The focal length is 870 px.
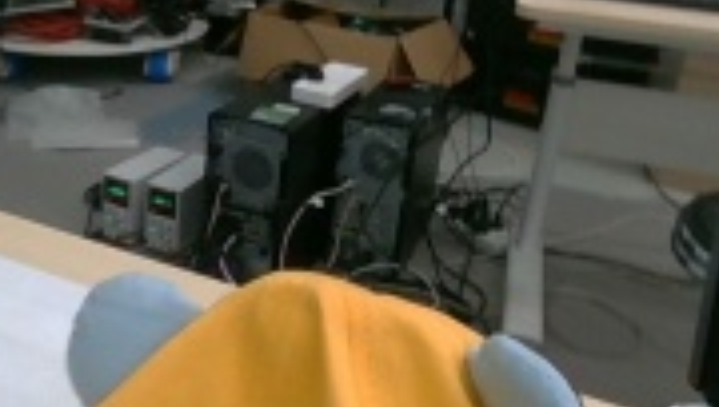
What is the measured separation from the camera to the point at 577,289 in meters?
1.91

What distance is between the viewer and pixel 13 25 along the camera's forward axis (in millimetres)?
2825

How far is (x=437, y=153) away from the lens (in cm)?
190.6

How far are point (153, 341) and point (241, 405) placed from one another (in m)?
0.03

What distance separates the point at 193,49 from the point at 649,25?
2338mm

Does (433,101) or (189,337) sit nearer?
(189,337)

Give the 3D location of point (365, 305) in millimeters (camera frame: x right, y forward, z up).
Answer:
(0, 235, -27)

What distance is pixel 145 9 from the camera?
3.05 meters

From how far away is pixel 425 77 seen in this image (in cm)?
263.1

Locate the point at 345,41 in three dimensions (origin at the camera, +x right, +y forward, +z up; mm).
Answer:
(-52, 2600, 481)

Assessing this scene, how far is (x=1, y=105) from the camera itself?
2.58m

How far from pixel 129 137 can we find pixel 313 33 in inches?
25.34

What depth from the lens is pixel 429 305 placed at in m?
1.74

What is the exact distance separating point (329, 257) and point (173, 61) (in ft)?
5.04

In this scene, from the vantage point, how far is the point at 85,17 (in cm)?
289.0

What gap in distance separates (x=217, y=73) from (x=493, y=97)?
98.2 cm

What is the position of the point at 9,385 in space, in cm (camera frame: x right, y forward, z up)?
(-15.0, 35.5, -7.9)

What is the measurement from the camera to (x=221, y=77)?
10.106ft

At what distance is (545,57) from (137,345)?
8.739 ft
